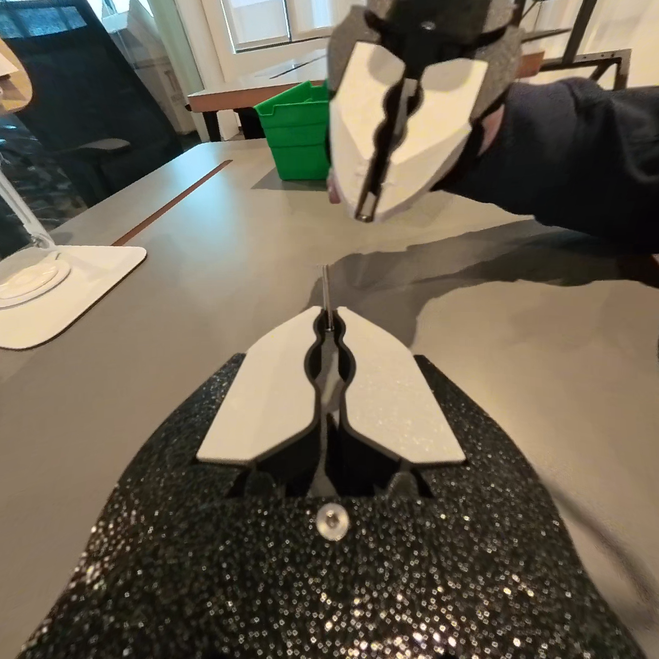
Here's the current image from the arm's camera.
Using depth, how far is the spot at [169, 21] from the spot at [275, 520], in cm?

about 465.2 cm

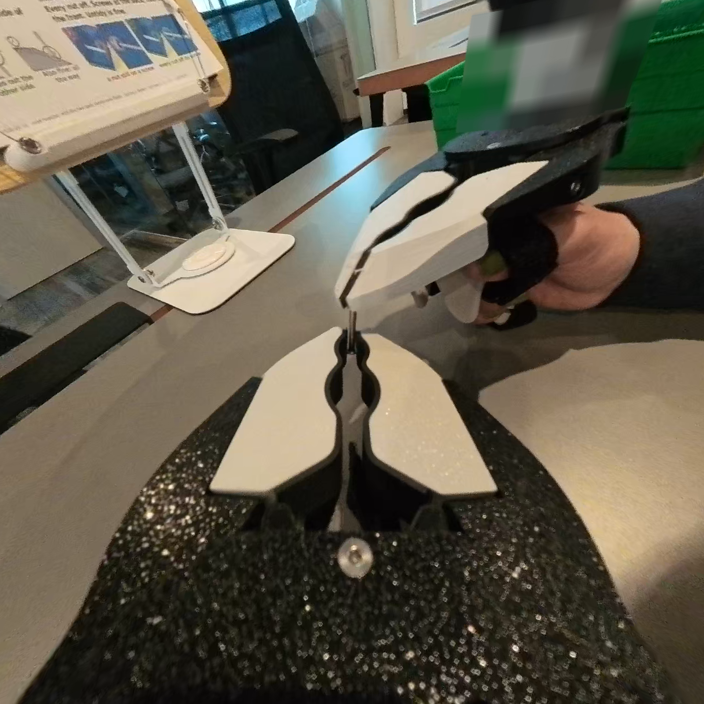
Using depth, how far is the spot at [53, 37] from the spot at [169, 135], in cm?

about 327.7 cm

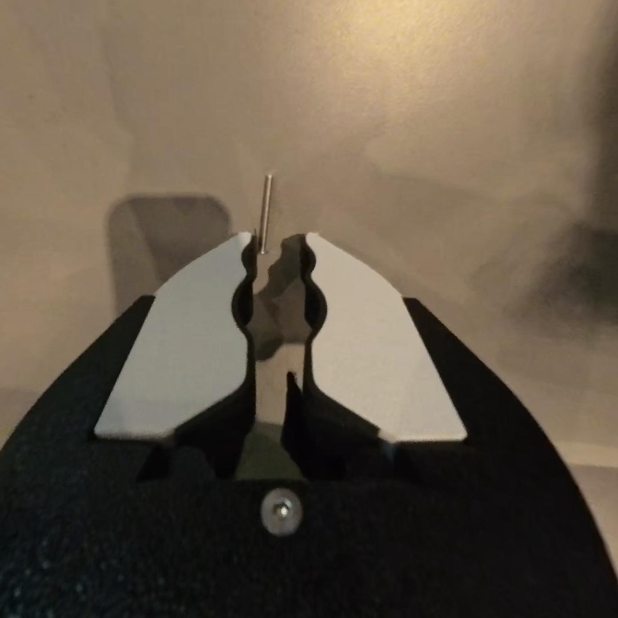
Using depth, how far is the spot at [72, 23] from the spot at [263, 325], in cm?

about 13.3 cm

